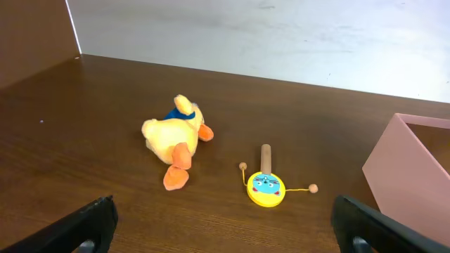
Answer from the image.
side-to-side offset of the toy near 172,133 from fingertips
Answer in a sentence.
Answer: To line the gripper up with the toy near 172,133, it needs to move 71 millimeters to the left.
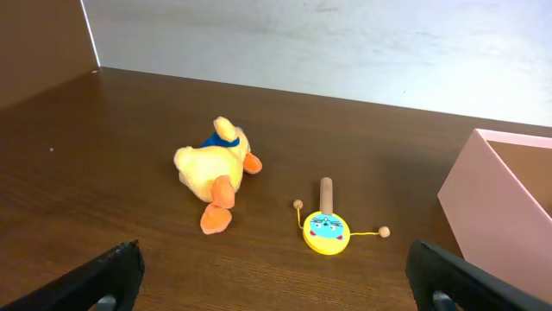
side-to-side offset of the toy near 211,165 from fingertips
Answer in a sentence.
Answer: To line the gripper up with the toy near 211,165, it needs to move 71 millimeters to the left.
